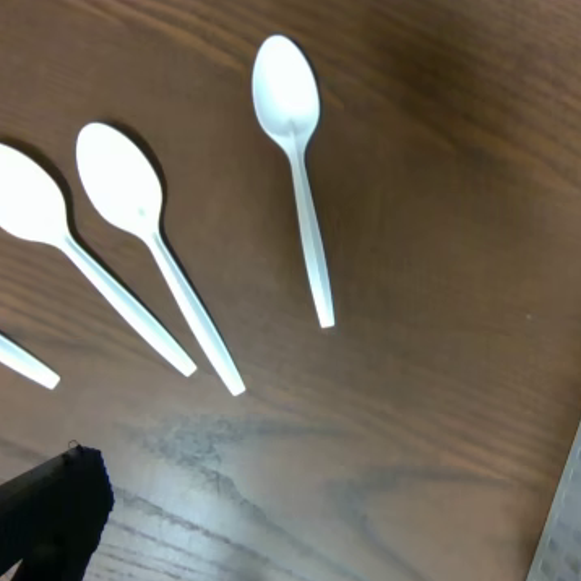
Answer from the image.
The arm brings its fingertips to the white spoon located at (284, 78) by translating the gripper 0.036 m left, 0.049 m up and 0.256 m forward.
